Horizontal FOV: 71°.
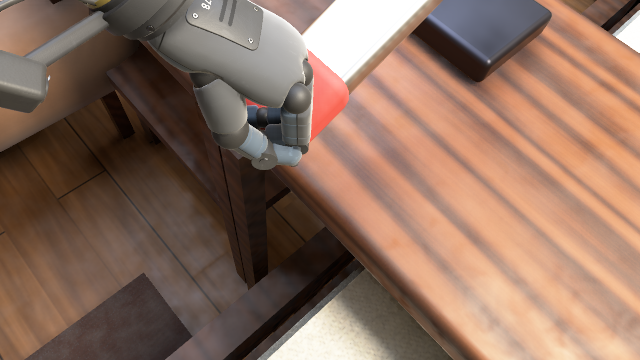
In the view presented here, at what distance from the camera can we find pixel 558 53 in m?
0.530

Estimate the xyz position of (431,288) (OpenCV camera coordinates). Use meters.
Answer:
(0.095, 0.092, 0.381)

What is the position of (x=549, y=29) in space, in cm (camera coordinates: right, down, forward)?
(28.0, -18.4, 54.9)

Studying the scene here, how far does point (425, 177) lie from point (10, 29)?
84.1 cm

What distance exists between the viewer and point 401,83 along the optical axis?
19.15 inches

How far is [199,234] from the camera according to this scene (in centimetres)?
118.6

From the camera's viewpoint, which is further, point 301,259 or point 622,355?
point 301,259

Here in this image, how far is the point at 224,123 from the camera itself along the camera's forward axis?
25.8 cm

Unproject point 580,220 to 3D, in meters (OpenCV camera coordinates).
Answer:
(0.247, 0.038, 0.426)

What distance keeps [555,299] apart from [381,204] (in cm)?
16.9

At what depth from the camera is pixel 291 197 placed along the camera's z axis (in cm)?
126.1

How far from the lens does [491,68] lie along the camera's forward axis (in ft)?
1.556

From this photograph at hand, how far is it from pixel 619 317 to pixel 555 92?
24.4 cm

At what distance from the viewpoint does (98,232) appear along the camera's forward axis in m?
1.164

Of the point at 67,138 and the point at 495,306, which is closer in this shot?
the point at 495,306

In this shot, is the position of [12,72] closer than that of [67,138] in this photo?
Yes

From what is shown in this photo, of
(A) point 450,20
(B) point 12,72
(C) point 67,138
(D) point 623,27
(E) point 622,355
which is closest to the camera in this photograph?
(B) point 12,72

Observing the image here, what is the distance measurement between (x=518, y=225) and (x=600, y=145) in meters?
0.145

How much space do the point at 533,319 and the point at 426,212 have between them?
12.5 centimetres

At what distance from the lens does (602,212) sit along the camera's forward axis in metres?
0.432

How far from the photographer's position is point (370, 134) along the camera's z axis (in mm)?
451

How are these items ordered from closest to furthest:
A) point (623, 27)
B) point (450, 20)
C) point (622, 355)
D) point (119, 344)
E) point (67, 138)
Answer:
point (622, 355), point (450, 20), point (623, 27), point (119, 344), point (67, 138)

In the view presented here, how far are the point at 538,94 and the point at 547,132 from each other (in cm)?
5.1
